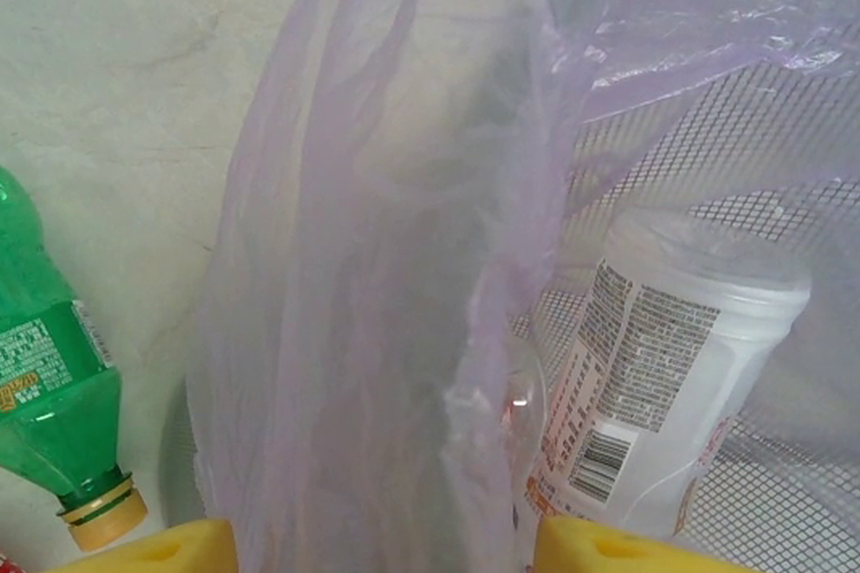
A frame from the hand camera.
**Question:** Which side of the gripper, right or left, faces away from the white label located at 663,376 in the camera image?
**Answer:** left

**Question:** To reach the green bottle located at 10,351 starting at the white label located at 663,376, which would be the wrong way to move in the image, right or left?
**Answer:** right

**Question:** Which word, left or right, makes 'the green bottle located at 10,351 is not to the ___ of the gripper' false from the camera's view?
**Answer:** left

